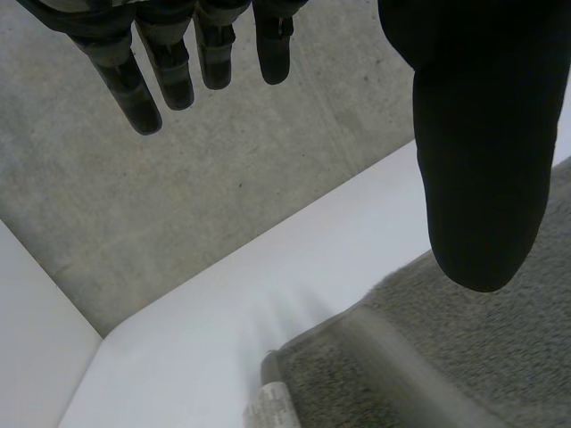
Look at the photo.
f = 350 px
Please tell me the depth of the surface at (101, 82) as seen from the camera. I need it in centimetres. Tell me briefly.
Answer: Seen from the camera, the surface at (101, 82) lies at a depth of 56.3 centimetres.
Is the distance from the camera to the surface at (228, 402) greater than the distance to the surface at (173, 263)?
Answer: no
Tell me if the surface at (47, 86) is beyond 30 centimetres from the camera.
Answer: yes
